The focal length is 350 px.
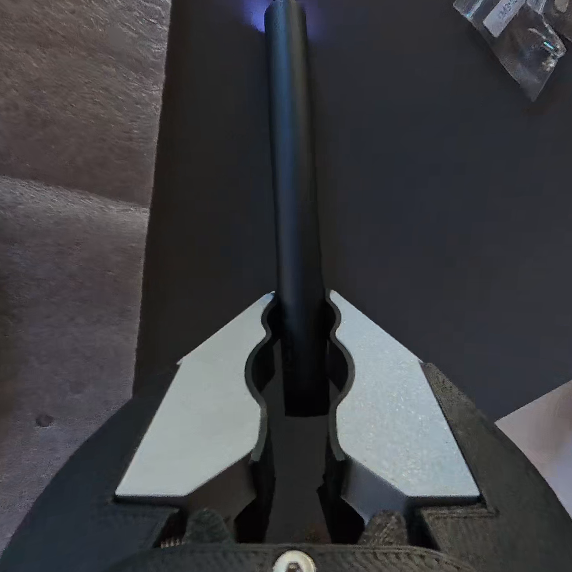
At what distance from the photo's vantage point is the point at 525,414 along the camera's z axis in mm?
207

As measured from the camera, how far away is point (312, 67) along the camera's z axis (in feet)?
0.536

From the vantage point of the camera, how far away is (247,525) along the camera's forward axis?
0.147 metres

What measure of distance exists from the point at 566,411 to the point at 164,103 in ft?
0.933

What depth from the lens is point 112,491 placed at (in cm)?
6.2

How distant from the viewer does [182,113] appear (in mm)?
149

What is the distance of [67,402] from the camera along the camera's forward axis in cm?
13.2

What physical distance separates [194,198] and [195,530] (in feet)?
0.398

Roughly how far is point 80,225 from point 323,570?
134 mm

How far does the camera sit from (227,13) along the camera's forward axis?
0.155m

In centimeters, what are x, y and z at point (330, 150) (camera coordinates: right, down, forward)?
(2.1, -5.8, 16.4)

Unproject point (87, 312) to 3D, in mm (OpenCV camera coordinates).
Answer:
(-73, 12, 135)

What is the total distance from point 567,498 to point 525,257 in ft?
0.542

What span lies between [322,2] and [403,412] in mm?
172

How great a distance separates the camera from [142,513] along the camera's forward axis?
0.193ft

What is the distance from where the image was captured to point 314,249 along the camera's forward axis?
12.9 cm

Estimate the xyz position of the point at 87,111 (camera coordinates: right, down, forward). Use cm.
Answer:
(-7.0, -6.0, 13.8)
